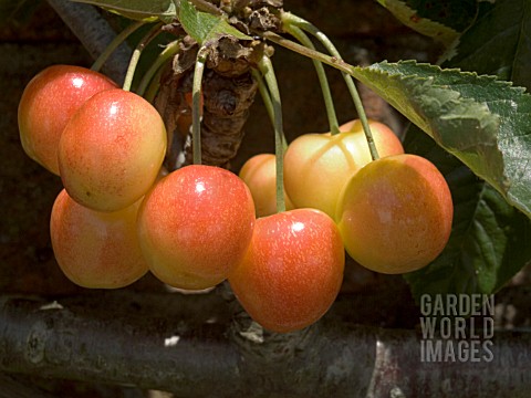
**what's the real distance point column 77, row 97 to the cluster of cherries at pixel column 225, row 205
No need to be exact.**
38 mm

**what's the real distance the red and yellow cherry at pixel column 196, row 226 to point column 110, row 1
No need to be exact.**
46 mm

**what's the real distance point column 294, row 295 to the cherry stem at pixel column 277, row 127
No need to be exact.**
34 mm

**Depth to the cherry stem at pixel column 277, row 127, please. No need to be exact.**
216 mm

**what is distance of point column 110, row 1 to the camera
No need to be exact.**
205 mm

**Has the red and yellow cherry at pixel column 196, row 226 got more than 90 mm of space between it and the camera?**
yes

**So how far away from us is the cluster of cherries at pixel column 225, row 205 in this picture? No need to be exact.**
194 mm

